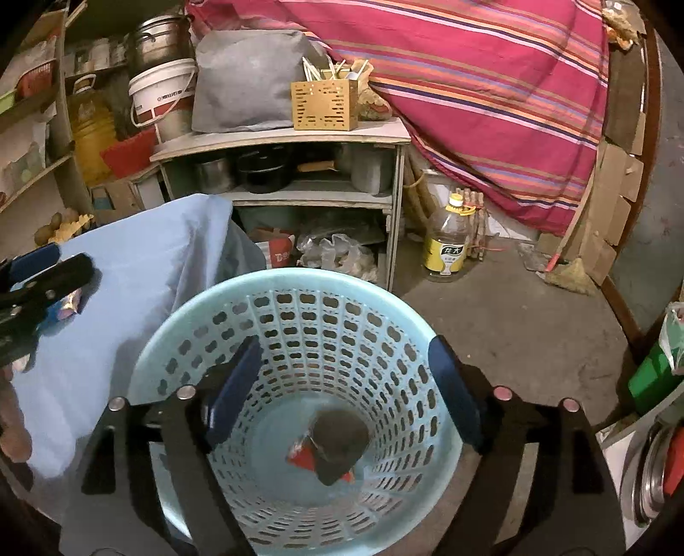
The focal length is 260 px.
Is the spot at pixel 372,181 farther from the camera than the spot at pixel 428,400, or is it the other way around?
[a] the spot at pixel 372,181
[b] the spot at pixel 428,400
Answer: a
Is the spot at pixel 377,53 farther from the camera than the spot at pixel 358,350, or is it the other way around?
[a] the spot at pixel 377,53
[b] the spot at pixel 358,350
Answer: a
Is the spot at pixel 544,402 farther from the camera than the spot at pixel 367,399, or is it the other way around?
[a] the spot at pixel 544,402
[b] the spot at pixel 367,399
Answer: a
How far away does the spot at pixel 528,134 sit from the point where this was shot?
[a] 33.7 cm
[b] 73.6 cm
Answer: b
